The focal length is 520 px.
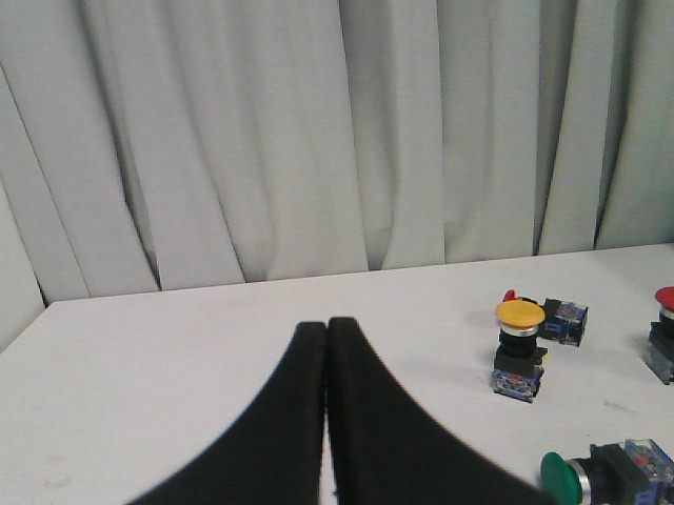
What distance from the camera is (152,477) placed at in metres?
0.368

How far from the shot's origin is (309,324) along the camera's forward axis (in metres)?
0.111

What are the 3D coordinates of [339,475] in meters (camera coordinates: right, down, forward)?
(0.000, 0.031, 0.067)

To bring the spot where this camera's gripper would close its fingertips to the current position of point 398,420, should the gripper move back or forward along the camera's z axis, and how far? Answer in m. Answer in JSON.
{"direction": "back", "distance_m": 0.047}

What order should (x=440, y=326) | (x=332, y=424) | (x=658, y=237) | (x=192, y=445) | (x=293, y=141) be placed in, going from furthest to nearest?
(x=658, y=237) → (x=293, y=141) → (x=440, y=326) → (x=192, y=445) → (x=332, y=424)

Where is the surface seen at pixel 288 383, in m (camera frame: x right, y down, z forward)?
(-0.008, 0.025, 0.084)

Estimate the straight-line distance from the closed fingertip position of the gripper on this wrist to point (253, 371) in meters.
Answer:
0.377

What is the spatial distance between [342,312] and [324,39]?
0.931 feet

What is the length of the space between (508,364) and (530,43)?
32.8 cm

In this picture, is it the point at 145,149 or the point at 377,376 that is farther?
the point at 145,149

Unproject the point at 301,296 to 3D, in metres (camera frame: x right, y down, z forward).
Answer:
(-0.041, 0.075, 0.599)

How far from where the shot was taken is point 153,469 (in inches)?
14.73

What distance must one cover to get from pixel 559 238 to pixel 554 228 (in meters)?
0.016

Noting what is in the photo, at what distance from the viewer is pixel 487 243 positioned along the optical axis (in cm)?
63.3

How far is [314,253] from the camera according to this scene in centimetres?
62.7

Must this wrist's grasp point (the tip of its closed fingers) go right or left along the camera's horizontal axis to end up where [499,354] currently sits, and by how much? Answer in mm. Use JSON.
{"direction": "right", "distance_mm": 128}

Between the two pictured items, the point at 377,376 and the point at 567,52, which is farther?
the point at 567,52

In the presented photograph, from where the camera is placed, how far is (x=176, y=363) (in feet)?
1.625

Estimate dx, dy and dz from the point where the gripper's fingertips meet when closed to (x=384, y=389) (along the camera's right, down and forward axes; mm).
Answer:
(8, -9, -38)

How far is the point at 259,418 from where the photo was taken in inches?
2.79

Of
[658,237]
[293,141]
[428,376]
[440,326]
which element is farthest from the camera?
[658,237]

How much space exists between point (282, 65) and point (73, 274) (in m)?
0.350

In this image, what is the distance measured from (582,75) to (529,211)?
160mm

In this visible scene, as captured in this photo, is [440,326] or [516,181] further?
[516,181]

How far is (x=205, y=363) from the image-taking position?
19.35 inches

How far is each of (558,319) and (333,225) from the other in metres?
0.264

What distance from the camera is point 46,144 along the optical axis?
1.820ft
